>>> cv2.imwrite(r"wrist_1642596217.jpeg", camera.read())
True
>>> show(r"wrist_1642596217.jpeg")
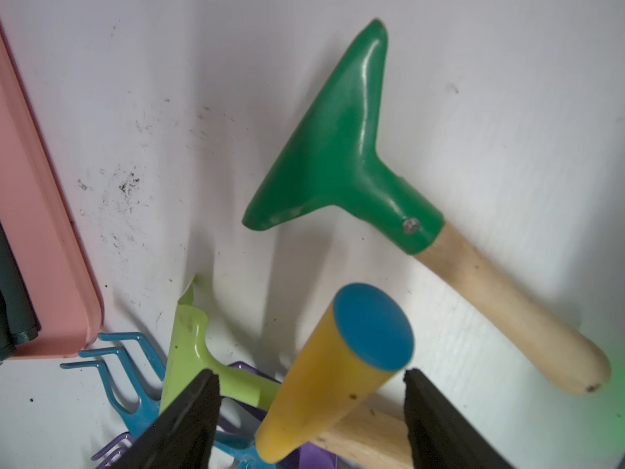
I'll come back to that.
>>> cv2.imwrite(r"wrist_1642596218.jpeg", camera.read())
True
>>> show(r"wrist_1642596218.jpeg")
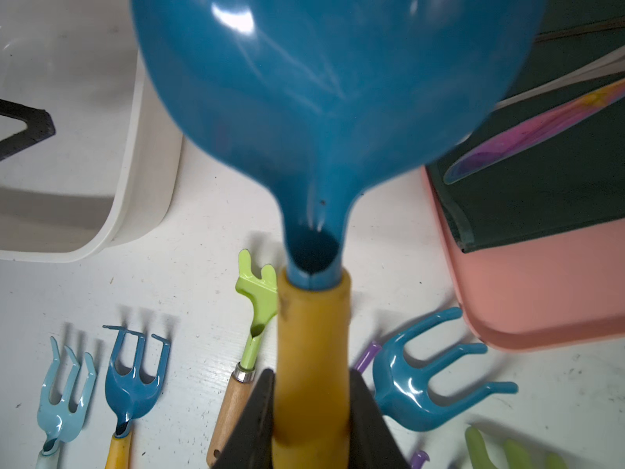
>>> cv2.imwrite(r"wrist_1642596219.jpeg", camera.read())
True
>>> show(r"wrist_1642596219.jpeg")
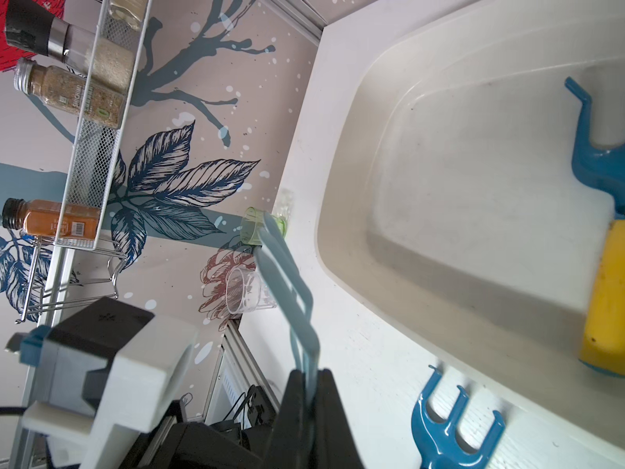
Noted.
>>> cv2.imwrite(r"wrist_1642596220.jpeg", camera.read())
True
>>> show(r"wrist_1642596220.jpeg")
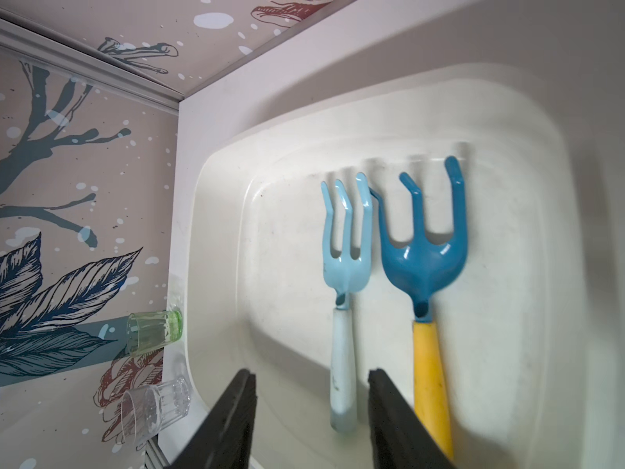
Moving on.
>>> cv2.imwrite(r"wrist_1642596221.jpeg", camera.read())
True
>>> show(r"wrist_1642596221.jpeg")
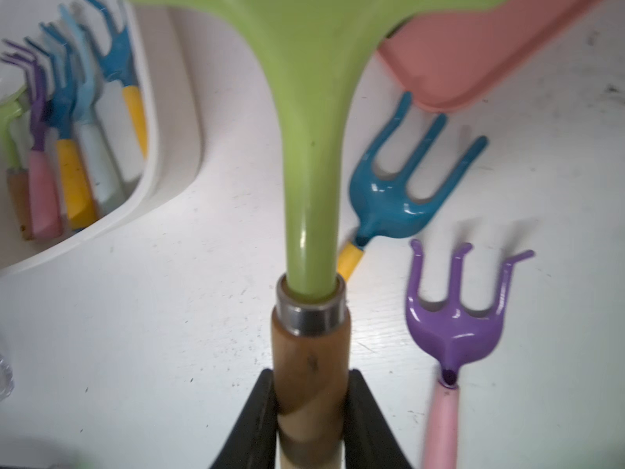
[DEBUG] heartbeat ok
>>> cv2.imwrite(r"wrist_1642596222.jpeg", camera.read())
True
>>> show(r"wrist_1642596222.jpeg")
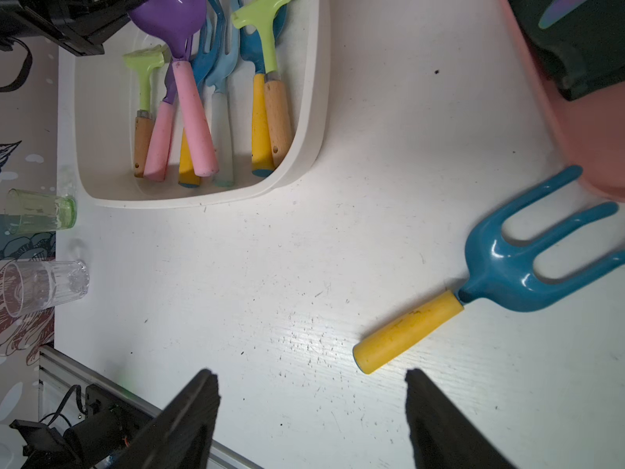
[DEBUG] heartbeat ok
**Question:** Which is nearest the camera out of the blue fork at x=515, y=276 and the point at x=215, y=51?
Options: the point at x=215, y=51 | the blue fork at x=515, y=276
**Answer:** the blue fork at x=515, y=276

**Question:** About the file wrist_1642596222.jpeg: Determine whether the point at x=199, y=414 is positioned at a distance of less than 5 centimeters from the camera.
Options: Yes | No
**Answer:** No

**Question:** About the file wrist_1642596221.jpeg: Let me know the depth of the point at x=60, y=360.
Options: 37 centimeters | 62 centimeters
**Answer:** 37 centimeters

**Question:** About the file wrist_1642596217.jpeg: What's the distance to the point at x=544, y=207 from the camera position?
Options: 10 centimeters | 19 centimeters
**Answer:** 10 centimeters

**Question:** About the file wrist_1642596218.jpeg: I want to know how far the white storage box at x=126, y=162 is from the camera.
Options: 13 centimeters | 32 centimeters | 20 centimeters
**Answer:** 20 centimeters

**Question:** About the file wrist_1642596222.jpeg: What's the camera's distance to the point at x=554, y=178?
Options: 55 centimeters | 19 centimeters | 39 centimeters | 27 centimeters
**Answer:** 19 centimeters

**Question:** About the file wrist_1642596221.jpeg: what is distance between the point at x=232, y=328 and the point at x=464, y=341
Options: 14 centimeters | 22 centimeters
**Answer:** 22 centimeters

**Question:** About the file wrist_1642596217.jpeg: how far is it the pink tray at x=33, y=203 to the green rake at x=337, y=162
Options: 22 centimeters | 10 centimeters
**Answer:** 22 centimeters

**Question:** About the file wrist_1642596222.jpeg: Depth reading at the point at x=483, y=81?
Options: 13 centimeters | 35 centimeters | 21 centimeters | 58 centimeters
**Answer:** 21 centimeters

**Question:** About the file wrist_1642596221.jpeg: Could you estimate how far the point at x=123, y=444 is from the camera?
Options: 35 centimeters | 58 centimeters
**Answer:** 35 centimeters

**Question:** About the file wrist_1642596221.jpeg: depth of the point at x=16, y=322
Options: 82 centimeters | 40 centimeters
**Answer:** 40 centimeters

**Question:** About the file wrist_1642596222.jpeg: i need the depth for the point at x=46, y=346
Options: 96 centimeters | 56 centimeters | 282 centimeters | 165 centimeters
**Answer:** 56 centimeters

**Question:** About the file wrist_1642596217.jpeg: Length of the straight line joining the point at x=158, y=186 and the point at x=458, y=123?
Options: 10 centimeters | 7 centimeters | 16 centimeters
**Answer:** 16 centimeters

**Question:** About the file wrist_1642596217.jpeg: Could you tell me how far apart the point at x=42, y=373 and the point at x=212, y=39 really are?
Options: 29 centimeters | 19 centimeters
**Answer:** 29 centimeters

